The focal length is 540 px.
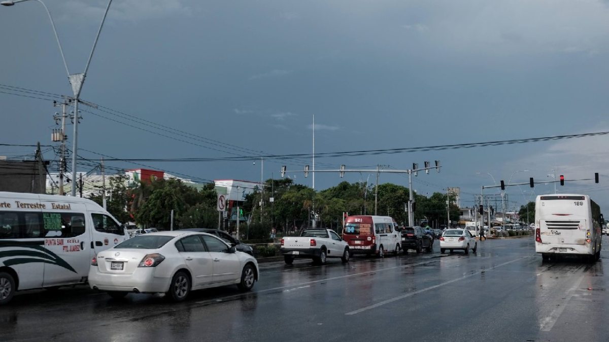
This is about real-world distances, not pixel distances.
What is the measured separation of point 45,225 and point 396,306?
8.03m

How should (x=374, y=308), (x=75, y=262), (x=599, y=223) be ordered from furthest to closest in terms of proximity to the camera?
(x=599, y=223) > (x=75, y=262) > (x=374, y=308)

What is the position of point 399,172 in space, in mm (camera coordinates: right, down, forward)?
(7899, 126, 45062)

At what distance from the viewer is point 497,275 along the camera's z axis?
60.6 feet

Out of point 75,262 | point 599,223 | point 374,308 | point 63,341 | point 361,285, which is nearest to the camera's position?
point 63,341

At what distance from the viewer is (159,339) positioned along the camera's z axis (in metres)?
7.80

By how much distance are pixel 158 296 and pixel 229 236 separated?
6748mm

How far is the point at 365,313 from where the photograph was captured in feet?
34.1

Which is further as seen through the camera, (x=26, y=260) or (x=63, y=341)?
(x=26, y=260)

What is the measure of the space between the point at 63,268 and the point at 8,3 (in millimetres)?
11347

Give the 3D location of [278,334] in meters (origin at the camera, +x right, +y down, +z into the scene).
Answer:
(-0.39, 2.51, 8.35)

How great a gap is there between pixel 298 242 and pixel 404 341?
52.9ft

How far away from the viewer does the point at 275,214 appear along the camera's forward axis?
72500 mm

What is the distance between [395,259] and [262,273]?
10484 millimetres

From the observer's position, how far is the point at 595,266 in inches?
915

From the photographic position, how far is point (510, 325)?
927 cm

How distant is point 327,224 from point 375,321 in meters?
67.3

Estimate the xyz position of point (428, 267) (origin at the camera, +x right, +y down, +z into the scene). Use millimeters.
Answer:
(5068, 3959, 22172)

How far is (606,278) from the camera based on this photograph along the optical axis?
17844 millimetres

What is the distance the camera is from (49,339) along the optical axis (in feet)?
25.7

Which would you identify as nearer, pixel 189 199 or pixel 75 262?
pixel 75 262

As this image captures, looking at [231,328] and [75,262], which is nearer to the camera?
[231,328]

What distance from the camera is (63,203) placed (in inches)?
510
